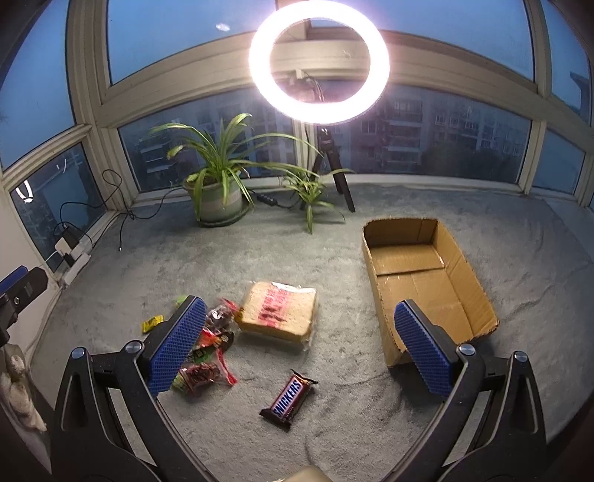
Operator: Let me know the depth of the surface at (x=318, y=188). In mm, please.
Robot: 497
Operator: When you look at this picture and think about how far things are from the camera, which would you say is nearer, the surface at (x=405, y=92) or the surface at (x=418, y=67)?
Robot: surface at (x=418, y=67)
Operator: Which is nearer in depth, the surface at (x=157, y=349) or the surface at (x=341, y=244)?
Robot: surface at (x=157, y=349)
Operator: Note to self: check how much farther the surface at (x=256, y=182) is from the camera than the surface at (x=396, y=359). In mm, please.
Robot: 458
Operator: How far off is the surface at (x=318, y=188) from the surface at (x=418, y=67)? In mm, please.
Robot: 415
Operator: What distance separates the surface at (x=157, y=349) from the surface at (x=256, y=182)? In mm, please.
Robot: 659
